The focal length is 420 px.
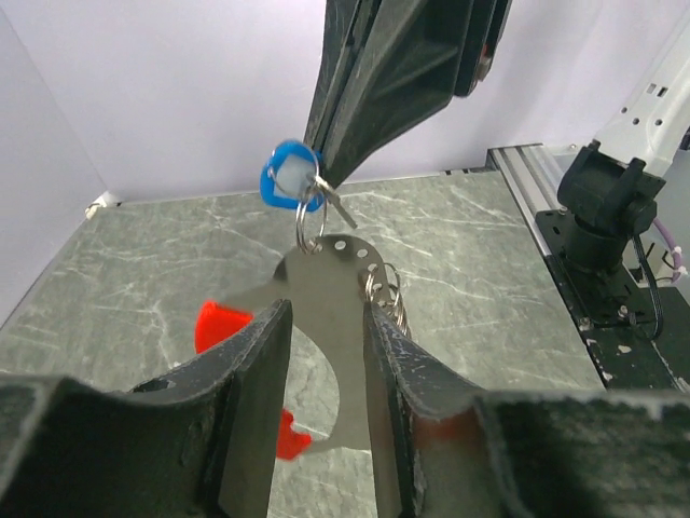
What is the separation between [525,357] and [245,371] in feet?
1.371

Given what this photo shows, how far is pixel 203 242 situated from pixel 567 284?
505mm

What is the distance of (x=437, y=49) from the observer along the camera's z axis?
0.547ft

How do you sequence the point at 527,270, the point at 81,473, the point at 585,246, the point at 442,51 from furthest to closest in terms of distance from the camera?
1. the point at 527,270
2. the point at 585,246
3. the point at 442,51
4. the point at 81,473

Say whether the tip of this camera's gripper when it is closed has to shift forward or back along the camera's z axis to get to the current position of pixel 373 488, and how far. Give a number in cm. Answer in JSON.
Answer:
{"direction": "back", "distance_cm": 9.2}

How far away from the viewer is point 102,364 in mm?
496

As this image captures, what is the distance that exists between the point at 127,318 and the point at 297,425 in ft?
0.930

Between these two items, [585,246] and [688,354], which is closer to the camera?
[688,354]

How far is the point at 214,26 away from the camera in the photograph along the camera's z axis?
60.6cm

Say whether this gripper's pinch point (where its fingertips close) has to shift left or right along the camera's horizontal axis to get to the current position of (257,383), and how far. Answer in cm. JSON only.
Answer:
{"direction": "left", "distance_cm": 1.7}

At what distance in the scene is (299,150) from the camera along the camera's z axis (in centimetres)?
13.5

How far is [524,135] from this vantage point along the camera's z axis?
0.723 meters

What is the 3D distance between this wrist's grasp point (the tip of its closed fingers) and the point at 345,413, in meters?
0.295

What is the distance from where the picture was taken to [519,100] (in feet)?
2.235

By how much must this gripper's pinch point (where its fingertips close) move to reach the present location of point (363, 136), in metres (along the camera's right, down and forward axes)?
(0.006, -0.066, 0.010)

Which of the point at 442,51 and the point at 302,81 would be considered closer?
the point at 442,51

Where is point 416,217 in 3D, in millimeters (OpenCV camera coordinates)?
(108, -66, 628)

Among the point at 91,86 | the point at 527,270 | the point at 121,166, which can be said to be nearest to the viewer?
the point at 527,270

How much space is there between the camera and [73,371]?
1.616 ft

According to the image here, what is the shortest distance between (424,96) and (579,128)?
66.5cm

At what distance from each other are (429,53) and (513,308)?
38.4 centimetres

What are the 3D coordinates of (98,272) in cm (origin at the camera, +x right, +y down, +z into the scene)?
(-36.3, 1.6, 62.0)

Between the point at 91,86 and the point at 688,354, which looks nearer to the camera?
the point at 688,354

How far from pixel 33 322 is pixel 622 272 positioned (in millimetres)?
751

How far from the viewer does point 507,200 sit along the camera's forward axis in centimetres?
63.3

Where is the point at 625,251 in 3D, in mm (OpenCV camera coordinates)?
(352, -12, 523)

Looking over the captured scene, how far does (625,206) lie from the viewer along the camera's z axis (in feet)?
1.345
